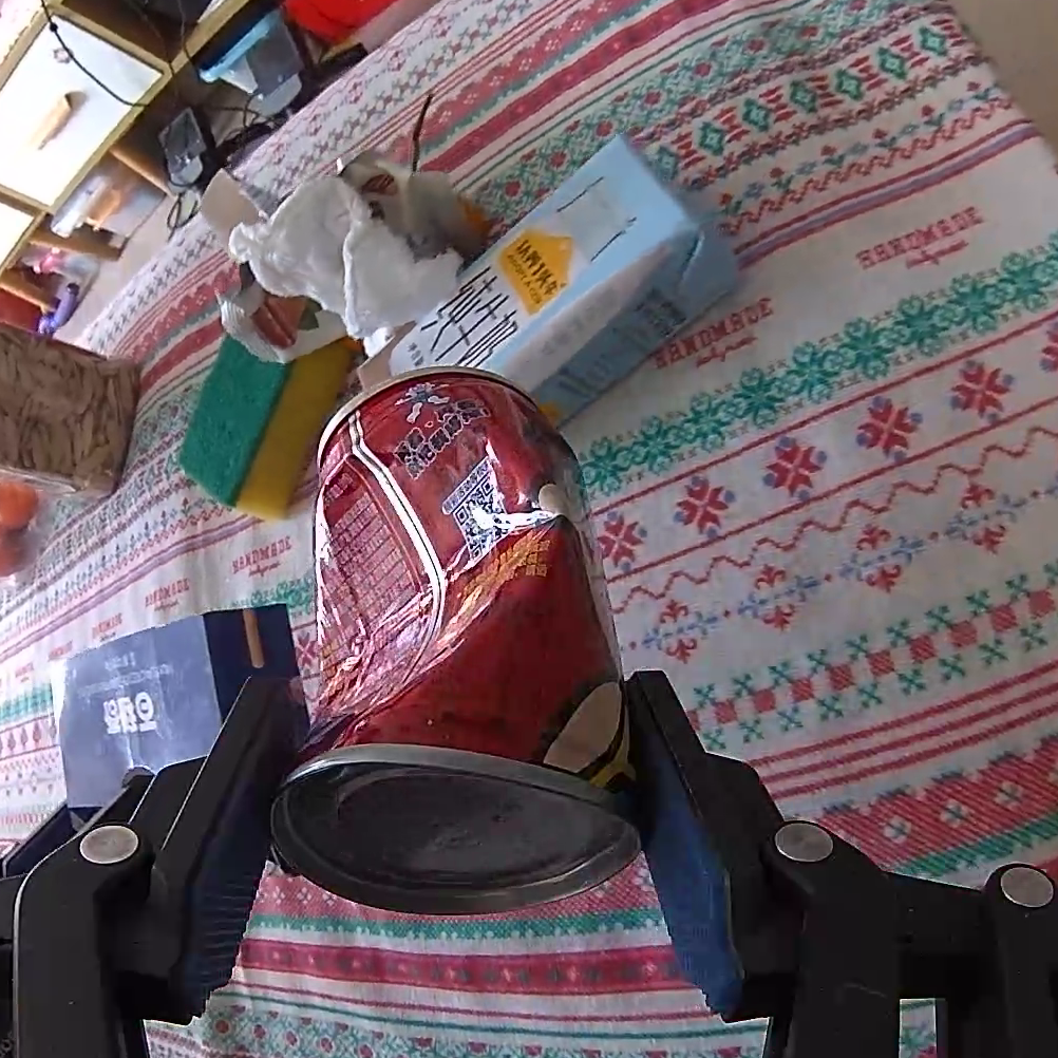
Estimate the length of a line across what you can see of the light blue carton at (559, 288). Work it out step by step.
True size ≈ 5.6 cm
Edge pixels: (508, 231), (633, 370)
Size in pixels = √((633 − 508)² + (370 − 231)²) = 187 px
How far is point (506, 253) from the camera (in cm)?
23.1
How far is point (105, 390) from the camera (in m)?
0.428
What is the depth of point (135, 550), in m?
0.400
